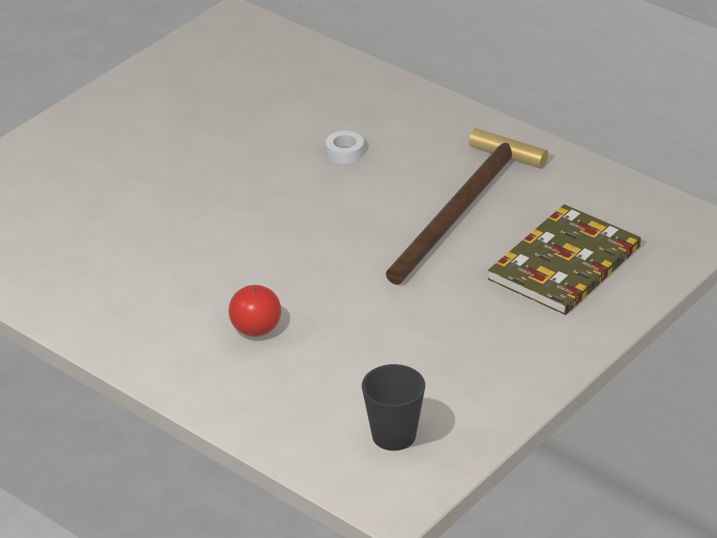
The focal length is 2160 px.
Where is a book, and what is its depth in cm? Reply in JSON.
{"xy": [564, 259], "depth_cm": 280.1}
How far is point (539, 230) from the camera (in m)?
2.85
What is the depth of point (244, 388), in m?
2.64
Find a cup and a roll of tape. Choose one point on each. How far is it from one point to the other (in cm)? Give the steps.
Cup: at (393, 405), depth ≈ 249.2 cm
Roll of tape: at (346, 153), depth ≈ 299.1 cm
Gap across the image ≈ 32.2 cm
Depth gap = 299.1 - 249.2 = 49.9 cm
Distance = sqrt(gap across the image^2 + depth gap^2) = sqrt(32.2^2 + 49.9^2) = 59.4 cm
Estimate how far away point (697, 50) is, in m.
2.94
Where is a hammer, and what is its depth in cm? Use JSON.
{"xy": [466, 195], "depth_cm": 290.0}
